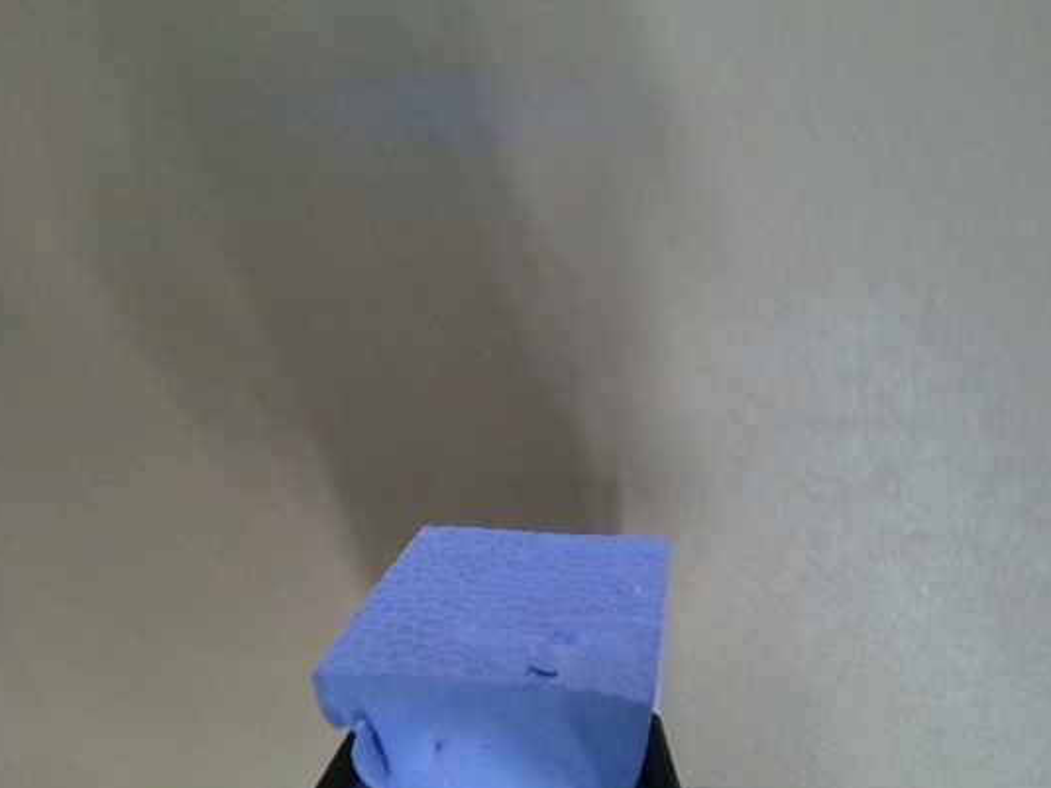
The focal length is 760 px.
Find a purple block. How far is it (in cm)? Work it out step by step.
Pixel: (490, 678)
Endpoints: (333, 721), (644, 744)
Span in pixels = √((644 − 333)² + (744 − 721)²) = 312 px
Physical span ≈ 5.4 cm
Distance = focal length × physical span ÷ span in pixels = 760 × 5.4 ÷ 312 = 13.2 cm
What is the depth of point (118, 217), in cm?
20.6
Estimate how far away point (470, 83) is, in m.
0.184
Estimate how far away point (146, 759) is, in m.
0.257
